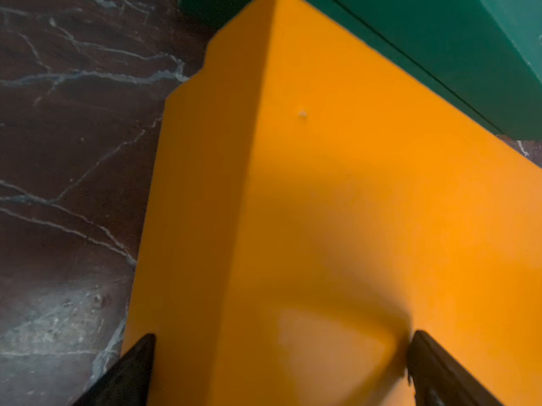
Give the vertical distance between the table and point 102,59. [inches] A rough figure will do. 0 in
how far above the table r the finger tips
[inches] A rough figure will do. 4 in
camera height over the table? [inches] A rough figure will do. 7 in
